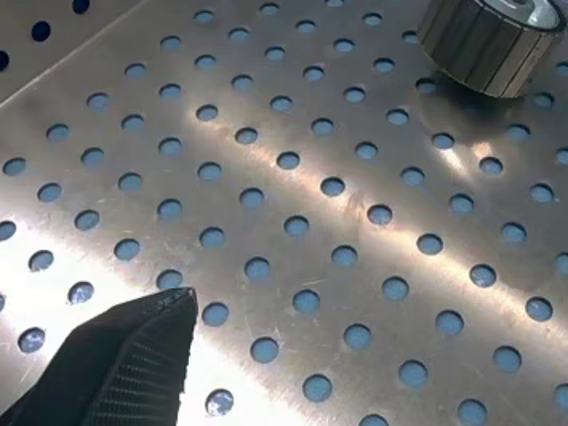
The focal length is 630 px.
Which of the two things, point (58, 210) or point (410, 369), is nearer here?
point (410, 369)

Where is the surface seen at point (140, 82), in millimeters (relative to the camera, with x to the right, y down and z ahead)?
(-45, -41, 206)

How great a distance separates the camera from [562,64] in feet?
0.667

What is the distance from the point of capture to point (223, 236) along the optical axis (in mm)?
174

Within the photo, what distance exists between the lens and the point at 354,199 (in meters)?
0.177

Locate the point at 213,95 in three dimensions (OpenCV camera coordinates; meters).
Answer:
(-0.022, -0.037, 0.202)

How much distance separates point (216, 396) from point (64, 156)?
88 mm

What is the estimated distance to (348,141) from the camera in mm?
189

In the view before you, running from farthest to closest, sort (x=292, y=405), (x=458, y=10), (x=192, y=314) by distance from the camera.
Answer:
(x=458, y=10)
(x=292, y=405)
(x=192, y=314)

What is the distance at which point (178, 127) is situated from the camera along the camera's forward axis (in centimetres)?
19.5

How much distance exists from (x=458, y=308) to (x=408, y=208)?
0.032m

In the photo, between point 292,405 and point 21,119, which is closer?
point 292,405

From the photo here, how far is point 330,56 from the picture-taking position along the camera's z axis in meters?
0.209

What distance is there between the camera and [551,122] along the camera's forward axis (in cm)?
18.9

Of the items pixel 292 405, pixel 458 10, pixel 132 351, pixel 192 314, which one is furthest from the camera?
pixel 458 10

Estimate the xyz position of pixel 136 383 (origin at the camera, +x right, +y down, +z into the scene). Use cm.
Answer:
(-1.8, 2.0, 7.7)

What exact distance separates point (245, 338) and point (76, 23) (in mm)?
121

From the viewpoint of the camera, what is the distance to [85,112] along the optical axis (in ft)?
0.656

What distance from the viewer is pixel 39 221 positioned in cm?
17.9

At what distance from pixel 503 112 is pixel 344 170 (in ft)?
0.176

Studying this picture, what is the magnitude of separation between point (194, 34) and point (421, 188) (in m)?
0.095
